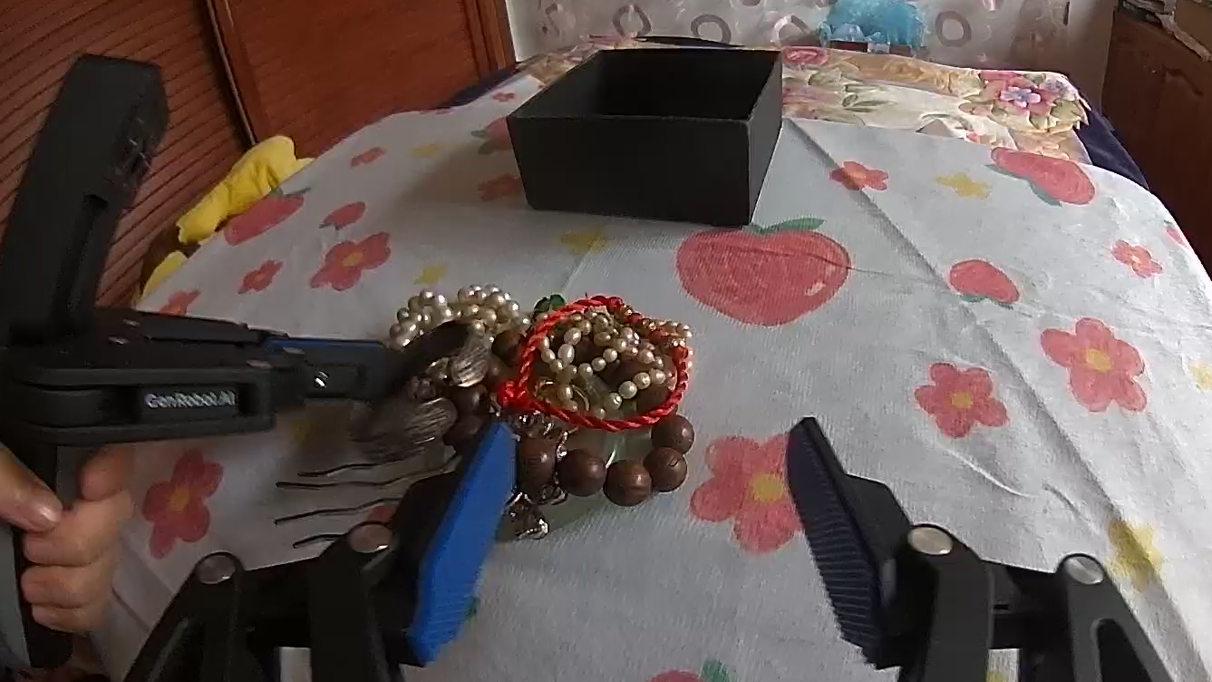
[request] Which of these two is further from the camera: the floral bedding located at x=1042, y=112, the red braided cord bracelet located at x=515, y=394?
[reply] That would be the floral bedding.
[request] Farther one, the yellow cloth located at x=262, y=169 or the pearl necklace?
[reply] It would be the yellow cloth.
